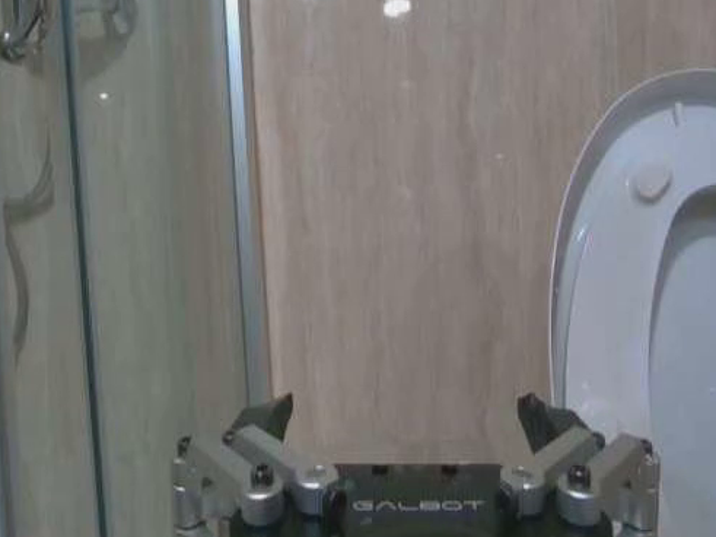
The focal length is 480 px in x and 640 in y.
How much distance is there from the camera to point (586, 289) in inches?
18.17

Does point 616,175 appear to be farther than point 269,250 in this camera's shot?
No

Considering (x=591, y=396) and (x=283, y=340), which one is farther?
(x=283, y=340)

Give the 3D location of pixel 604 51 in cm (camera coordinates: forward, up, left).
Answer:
(68.6, 24.5, -37.2)

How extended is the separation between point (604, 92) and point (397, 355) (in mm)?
433

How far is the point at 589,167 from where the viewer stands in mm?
495

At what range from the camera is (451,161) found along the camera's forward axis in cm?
72.5

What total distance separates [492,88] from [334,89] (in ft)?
0.82

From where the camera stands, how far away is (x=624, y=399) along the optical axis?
1.401 feet

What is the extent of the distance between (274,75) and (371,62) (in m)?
0.16

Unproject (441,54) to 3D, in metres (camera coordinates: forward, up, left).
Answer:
(0.733, 0.251, -0.131)

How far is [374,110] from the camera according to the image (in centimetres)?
75.1

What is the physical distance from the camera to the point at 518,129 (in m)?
0.70

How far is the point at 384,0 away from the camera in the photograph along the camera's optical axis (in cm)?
75.2

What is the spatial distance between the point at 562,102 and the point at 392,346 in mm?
380

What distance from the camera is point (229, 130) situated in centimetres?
75.3

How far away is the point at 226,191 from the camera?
757mm

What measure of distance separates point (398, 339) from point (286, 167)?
0.28 metres

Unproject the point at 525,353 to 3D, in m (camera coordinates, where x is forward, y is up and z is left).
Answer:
(0.698, -0.097, -0.253)

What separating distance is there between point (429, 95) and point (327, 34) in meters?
0.18
